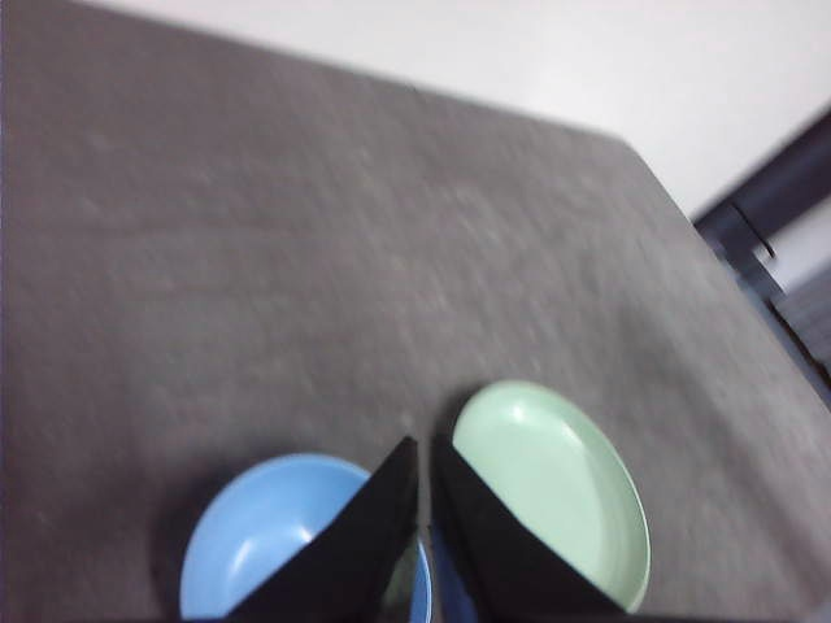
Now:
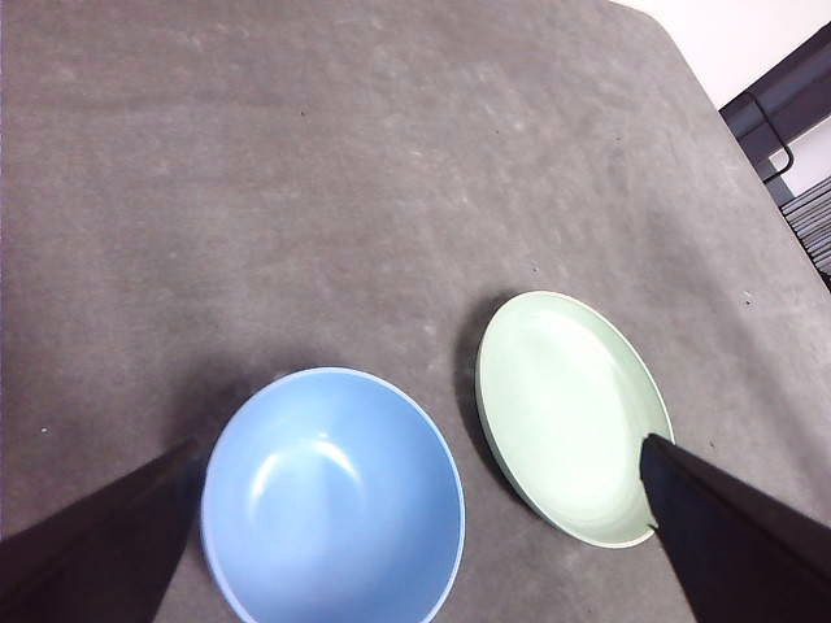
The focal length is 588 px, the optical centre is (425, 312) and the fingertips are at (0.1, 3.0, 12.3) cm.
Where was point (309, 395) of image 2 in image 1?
[286, 482]
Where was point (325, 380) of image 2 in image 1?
[301, 469]
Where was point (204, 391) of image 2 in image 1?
[189, 480]
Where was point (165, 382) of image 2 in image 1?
[154, 472]
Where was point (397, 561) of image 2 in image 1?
out of view
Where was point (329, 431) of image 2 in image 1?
[304, 519]
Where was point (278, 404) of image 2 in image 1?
[256, 491]
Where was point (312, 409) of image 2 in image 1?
[288, 496]
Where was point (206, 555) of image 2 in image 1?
out of view
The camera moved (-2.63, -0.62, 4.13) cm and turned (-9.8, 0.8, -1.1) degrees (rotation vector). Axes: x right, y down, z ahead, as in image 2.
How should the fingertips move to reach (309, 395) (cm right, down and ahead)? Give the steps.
Same point in image 1: (286, 482)
Lens distortion: small
Corrected for the turn = (286, 482) rotated by (9.8, -0.8, 1.1) degrees = (280, 375)
Parallax in x = 280 - 309 = -29 px
Pixels from centre = 280 - 425 = -145 px
Depth = (focal length × move right - pixels from centre × move ahead) / parallax = (588 × (-2.63) - (-145) × 4.13) / (-29) = (-1546.44 - (-598.85)) / (-29) = -947.59 / (-29) = 32.7 cm
Right of the camera = (x - centre x) × depth / focal length = (309 - 425) × 32.7 / 588 = -6.5 cm
Down from the camera = (y - centre y) × depth / focal length = (395 - 312) × 32.7 / 588 = 4.6 cm
From the fingertips = (right, down, depth) - fingertips = (-6.5, 4.6, 32.7) - (0.1, 3.0, 12.3) = (-6.6, 1.6, 20.4) cm
Between the fingers? no
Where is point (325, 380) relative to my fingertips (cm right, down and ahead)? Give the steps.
Same point in image 1: (301, 469)
Lens distortion: small
Corrected for the turn = (301, 469) rotated by (9.8, -0.8, 1.1) degrees = (294, 363)
Parallax in x = 294 - 325 = -31 px
Pixels from centre = 294 - 425 = -131 px
Depth = (focal length × move right - pixels from centre × move ahead) / parallax = (588 × (-2.63) - (-131) × 4.13) / (-31) = (-1546.44 - (-541.03)) / (-31) = -1005.41 / (-31) = 32.4 cm
Right of the camera = (x - centre x) × depth / focal length = (325 - 425) × 32.4 / 588 = -5.5 cm
Down from the camera = (y - centre y) × depth / focal length = (380 - 312) × 32.4 / 588 = 3.7 cm
From the fingertips = (right, down, depth) - fingertips = (-5.5, 3.7, 32.4) - (0.1, 3.0, 12.3) = (-5.6, 0.7, 20.1) cm
Between the fingers? no
